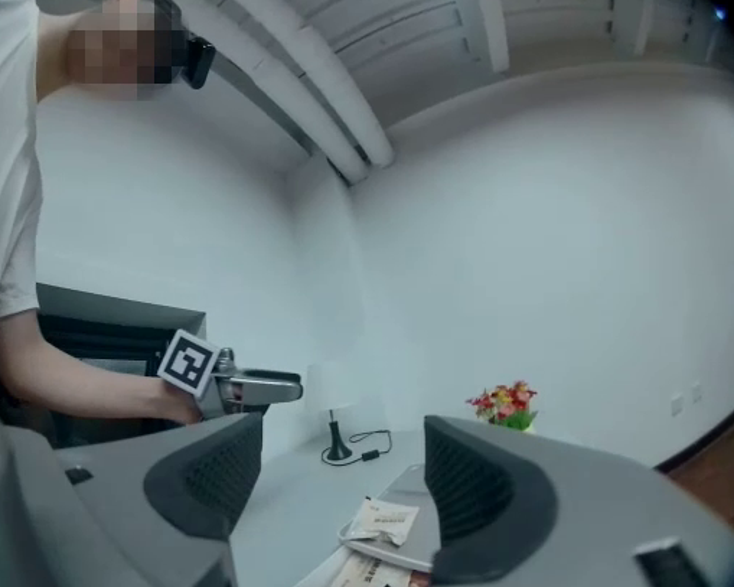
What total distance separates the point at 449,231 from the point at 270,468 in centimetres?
142.3

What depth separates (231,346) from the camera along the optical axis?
0.725 m

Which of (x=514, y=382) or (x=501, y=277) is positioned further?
(x=501, y=277)

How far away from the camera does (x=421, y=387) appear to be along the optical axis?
1087 mm

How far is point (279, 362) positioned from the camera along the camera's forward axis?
918mm

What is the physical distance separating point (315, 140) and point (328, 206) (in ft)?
1.462

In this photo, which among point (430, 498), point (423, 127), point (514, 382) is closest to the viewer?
point (430, 498)

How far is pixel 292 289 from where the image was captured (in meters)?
1.211

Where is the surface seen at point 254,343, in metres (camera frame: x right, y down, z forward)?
(-0.481, 0.214, 0.835)

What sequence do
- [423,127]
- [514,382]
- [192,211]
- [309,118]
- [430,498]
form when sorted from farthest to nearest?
[423,127]
[309,118]
[514,382]
[192,211]
[430,498]

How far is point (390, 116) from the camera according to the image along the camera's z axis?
144.4 cm

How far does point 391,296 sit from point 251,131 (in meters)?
1.457

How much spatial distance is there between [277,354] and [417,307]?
77.4 cm

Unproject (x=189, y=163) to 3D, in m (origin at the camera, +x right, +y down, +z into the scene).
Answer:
(-0.861, -0.682, 0.797)

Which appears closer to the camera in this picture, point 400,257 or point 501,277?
point 501,277

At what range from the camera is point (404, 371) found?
3.748 ft

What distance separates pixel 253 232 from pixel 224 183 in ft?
1.091

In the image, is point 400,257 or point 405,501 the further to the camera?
point 400,257

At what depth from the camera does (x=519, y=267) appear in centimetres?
101.8

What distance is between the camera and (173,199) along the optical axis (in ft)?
2.221

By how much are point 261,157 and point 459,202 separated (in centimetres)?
142.0

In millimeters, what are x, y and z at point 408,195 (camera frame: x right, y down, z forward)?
(280, -638, 1370)

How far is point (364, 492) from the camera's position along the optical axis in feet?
1.378
